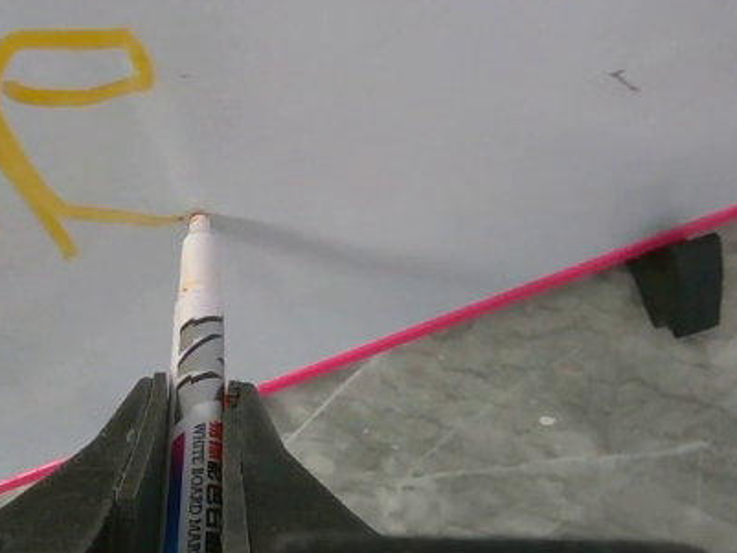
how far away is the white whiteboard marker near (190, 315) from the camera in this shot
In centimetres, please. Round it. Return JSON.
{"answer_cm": 15}

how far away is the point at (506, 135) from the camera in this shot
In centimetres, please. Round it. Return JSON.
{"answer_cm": 20}

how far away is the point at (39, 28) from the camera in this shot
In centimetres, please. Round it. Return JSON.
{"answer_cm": 14}

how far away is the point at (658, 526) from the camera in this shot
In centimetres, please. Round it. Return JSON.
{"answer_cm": 26}

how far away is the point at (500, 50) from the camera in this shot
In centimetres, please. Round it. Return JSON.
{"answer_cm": 18}

